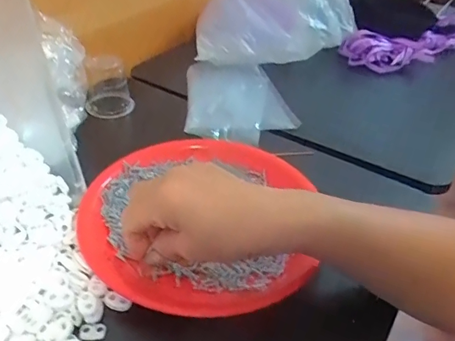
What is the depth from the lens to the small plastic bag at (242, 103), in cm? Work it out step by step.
Opposite edges: (185, 122), (300, 122)
Physical size across the line of sight ≈ 16.3 cm
Size in the image = 300 - 185 = 115 px
Focal length ≈ 440 px
Distance = focal length × physical size / size in the image = 440 × 16.3 / 115 = 62.4 cm
